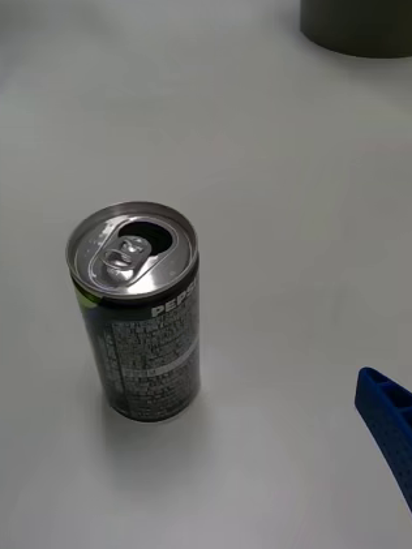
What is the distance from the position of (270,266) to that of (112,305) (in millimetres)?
159

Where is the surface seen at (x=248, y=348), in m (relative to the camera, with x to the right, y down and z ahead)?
(0.022, 0.040, 0.282)

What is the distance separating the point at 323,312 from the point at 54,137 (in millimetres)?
263

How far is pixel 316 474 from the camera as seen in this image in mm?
238

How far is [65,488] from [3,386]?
0.066m

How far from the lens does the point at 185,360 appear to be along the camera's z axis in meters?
0.227

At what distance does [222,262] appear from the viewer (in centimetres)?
32.3

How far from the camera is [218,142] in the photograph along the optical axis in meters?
0.414

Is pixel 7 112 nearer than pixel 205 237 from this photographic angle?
No

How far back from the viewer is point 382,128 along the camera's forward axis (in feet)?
1.413

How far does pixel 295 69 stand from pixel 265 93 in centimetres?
5.4

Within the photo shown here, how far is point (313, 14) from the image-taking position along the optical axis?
0.516m

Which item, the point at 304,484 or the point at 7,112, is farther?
the point at 7,112

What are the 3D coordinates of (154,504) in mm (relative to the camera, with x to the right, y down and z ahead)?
(-23, 99, 226)

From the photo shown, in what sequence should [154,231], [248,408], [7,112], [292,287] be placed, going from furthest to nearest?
[7,112] → [292,287] → [248,408] → [154,231]

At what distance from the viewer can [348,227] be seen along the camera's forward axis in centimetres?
34.9

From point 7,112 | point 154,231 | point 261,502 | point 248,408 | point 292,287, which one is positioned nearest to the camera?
point 154,231

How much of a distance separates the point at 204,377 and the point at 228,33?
42.8 cm

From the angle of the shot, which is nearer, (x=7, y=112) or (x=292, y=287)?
(x=292, y=287)

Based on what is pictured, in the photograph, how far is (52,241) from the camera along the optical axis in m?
0.334

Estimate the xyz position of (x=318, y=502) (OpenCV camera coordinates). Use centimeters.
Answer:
(4.8, 9.8, 22.9)

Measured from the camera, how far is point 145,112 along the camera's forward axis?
44.1cm

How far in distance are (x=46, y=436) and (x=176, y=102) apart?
0.317 m
